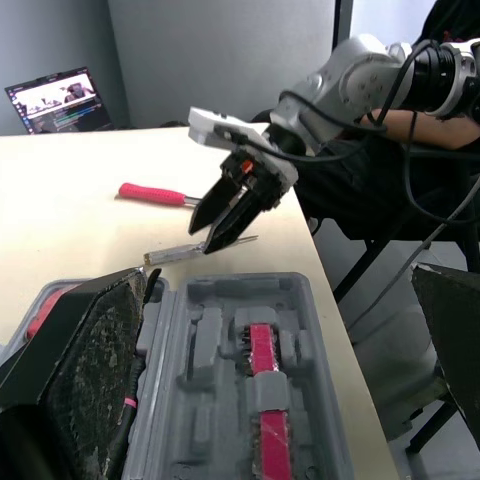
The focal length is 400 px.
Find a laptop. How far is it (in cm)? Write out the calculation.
Position in the image: (58, 102)
Edges: (20, 117), (100, 97)
Size in the image = √((100 − 20)² + (117 − 97)²) = 82 px
Physical size ≈ 19.1 cm
Distance from the camera = focal length × physical size / size in the image = 400 × 19.1 / 82 = 93.2 cm
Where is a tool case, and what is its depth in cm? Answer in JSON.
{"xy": [236, 400], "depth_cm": 26.2}
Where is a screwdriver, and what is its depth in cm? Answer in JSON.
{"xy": [156, 195], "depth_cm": 50.8}
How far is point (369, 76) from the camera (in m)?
0.32
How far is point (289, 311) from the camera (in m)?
0.33
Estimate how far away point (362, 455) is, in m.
0.24
